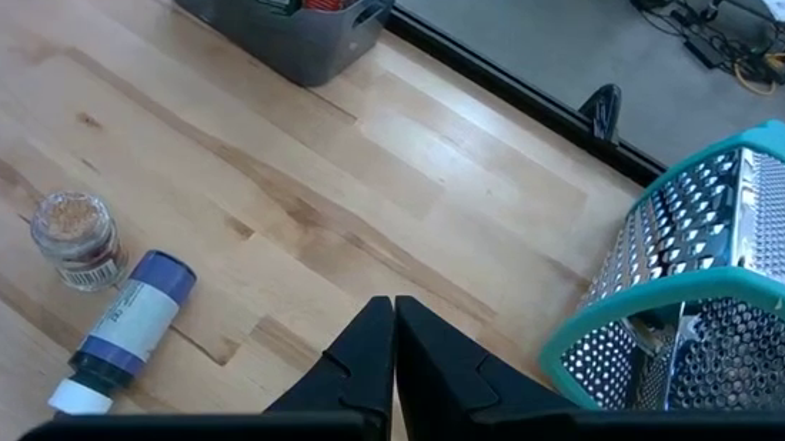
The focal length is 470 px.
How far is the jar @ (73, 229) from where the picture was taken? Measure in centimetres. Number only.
24.5
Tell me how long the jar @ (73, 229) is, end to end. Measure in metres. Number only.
0.063
